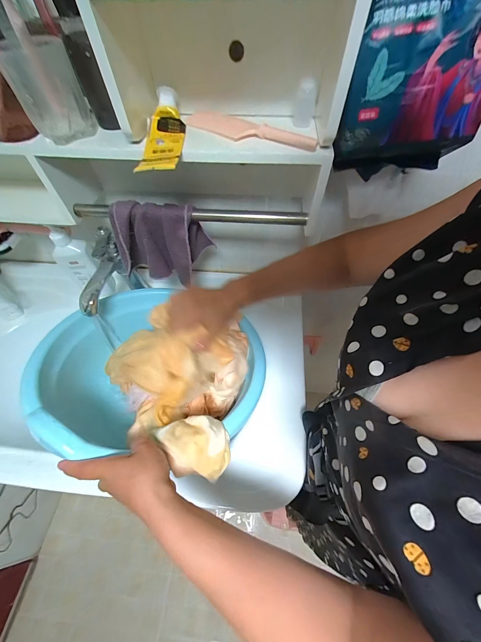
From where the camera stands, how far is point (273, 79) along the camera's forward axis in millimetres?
293

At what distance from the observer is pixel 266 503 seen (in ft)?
1.310

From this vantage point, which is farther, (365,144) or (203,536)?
(365,144)

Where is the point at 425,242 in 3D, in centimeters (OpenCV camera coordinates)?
(16.9, -7.2, 22.8)

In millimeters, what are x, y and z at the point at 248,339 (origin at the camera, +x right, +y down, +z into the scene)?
(17, 37, 503)

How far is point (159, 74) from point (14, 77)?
15.9 cm

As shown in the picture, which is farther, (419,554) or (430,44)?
(430,44)

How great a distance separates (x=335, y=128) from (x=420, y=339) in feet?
0.782

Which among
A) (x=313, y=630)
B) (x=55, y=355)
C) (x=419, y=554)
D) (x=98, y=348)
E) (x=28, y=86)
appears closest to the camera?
(x=419, y=554)

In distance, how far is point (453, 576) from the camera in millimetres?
128

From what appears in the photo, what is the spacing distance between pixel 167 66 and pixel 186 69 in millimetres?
24

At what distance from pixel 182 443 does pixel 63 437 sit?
149 millimetres

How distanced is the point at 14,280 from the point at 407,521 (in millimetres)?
893

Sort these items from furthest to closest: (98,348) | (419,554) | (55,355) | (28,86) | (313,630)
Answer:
1. (98,348)
2. (55,355)
3. (28,86)
4. (313,630)
5. (419,554)

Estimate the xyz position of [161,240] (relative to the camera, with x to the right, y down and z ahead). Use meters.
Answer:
(-0.141, -0.143, 0.445)

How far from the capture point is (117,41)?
260 millimetres

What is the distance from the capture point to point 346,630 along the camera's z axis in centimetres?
18.2

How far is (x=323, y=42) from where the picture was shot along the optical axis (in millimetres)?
280

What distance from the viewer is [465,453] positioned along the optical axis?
0.140m

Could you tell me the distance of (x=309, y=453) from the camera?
38.4cm

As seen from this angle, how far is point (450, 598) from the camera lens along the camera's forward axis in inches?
4.90

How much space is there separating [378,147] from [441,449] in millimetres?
320

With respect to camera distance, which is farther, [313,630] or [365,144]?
[365,144]
